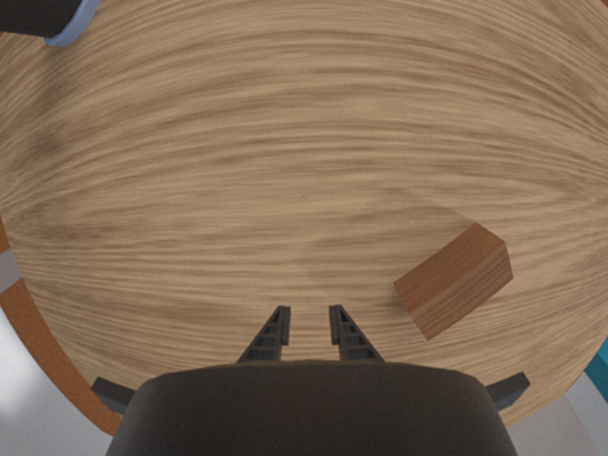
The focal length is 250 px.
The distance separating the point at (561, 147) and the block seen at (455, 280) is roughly 20.3 cm.
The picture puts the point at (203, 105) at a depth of 15.9 cm.
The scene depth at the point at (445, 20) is 12.5 cm.
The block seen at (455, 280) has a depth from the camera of 15.9 cm.
